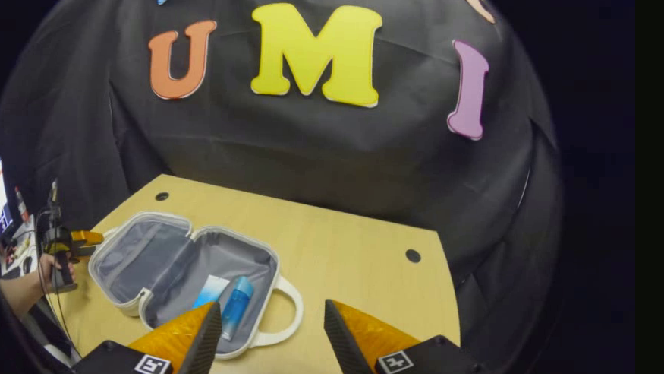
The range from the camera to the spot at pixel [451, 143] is 662 mm.
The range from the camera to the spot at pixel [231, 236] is 457 mm.
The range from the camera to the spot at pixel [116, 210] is 510 mm.
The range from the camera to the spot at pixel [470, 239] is 837 mm.
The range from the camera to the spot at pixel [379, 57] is 577 mm.
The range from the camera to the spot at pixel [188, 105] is 630 mm.
